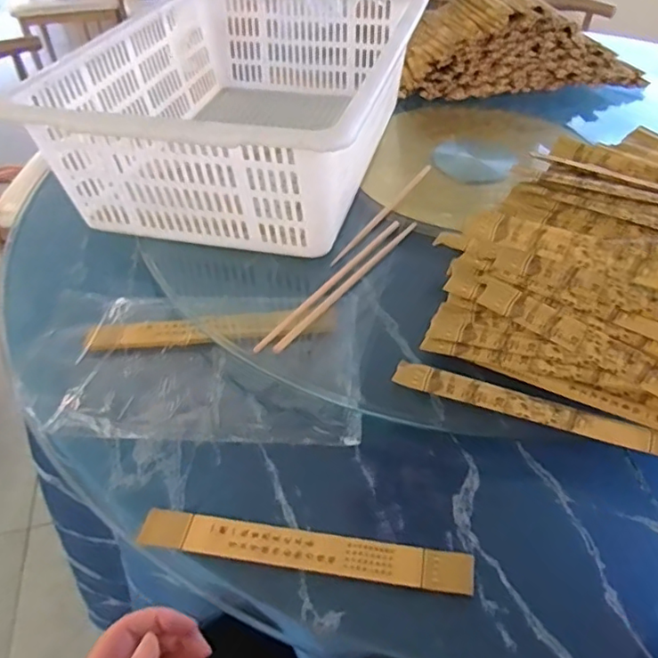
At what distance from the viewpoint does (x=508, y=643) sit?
404 millimetres

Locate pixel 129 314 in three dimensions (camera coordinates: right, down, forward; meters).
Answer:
(-0.216, -0.016, 0.634)

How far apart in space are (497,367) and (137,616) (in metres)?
0.34

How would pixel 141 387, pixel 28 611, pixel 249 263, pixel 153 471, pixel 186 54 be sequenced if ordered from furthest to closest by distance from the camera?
1. pixel 28 611
2. pixel 186 54
3. pixel 249 263
4. pixel 141 387
5. pixel 153 471

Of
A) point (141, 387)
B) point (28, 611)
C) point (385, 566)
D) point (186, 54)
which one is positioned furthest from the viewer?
point (28, 611)

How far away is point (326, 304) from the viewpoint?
23.05 inches

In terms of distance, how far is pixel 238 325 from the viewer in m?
0.61

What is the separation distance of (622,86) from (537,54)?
0.16 meters

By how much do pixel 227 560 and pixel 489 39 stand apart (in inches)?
31.66

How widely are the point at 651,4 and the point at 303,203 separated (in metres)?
1.81

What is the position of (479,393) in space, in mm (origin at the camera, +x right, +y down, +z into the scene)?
(131, 55, 497)

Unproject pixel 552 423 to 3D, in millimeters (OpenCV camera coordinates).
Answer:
(187, 79, 476)

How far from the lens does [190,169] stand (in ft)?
1.93

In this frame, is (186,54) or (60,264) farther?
(186,54)

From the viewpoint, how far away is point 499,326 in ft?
1.73

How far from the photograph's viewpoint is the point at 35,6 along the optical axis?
2.30 metres

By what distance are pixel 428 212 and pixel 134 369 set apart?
392 mm

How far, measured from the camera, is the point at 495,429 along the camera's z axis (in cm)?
50.9

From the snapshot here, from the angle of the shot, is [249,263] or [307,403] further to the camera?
[249,263]

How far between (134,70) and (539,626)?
0.77 metres

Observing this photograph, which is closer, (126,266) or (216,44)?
(126,266)

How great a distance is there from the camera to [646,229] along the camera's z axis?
513 millimetres

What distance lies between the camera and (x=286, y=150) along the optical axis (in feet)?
1.78
